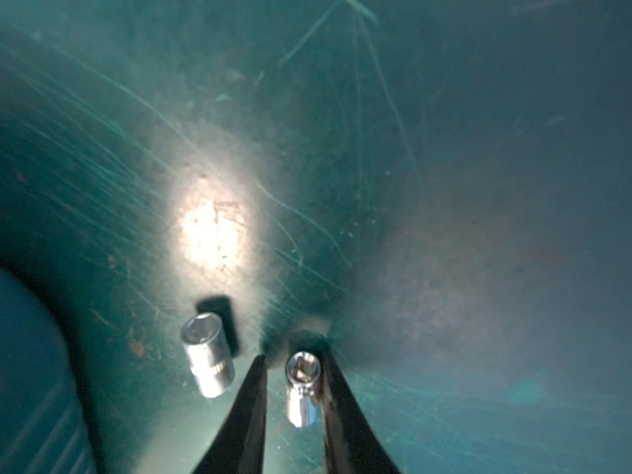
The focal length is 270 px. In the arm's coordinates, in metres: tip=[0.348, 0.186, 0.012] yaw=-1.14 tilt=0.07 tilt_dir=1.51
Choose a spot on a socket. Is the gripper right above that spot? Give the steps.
Socket: pixel (303, 388)
Where the gripper would land: (289, 381)
Offset right in the image ≈ 0.005 m
Offset up in the image ≈ 0.008 m, ignoring height (the point only appears below the landing spot because of the viewpoint)
Image right, in the arm's axes = (cos(yaw), sin(yaw)) = (cos(-1.14), sin(-1.14)) = (0.418, -0.909)
Image up, in the arm's axes = (-sin(yaw), cos(yaw)) = (0.909, 0.418)
Move = offset right * image right + offset up * image up = 0.005 * (0.418, -0.909) + 0.008 * (0.909, 0.418) = (0.009, -0.001) m
Target = tip + move = (0.348, 0.186) + (0.009, -0.001) = (0.357, 0.185) m
Length of the move = sqrt(0.009^2 + (-0.001)^2) = 0.009 m
Lined up (within 0.02 m)? 0.009 < 0.02, so yes
